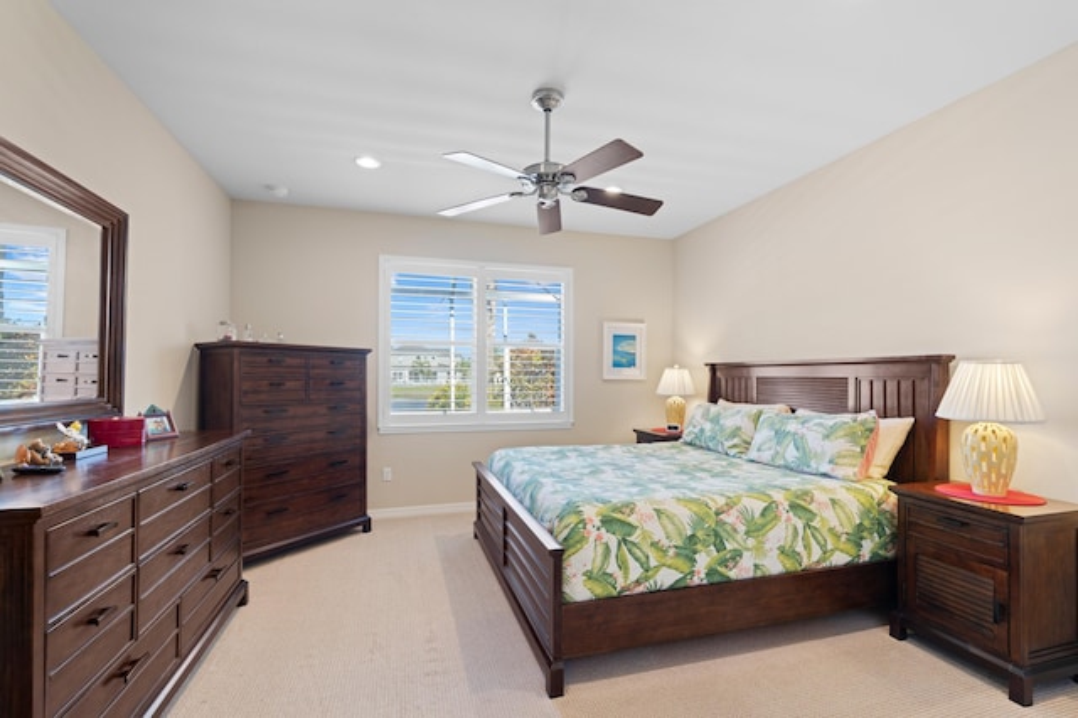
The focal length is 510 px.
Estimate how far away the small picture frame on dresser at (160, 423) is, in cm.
262.3
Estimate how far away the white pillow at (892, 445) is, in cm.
302.9
